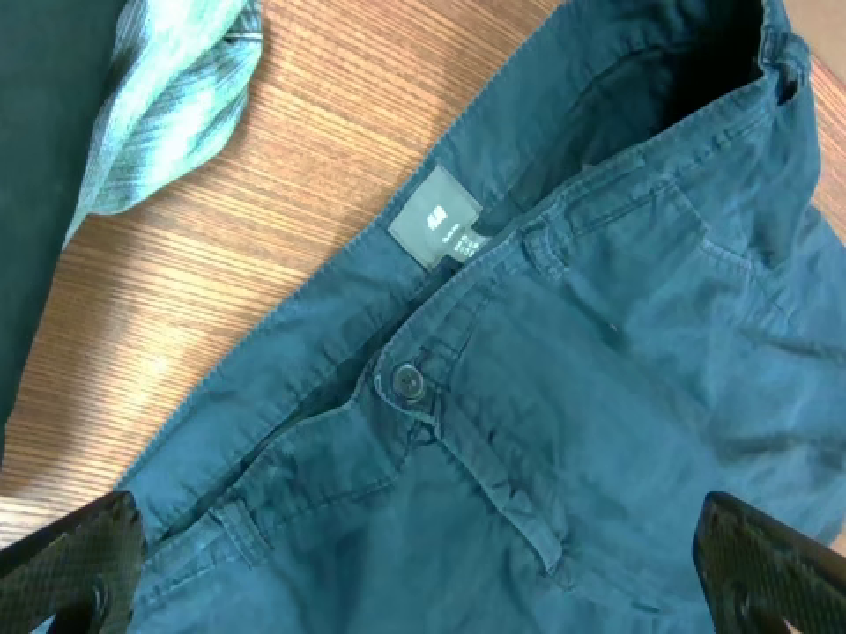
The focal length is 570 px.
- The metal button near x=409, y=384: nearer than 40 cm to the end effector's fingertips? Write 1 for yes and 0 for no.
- 1
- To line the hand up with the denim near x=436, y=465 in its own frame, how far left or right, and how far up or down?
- 6 mm to the right; 97 mm down.
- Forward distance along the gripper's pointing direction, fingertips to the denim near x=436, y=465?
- About 127 mm.
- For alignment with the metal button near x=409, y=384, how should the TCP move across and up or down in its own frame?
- 6 mm to the left; 59 mm down.
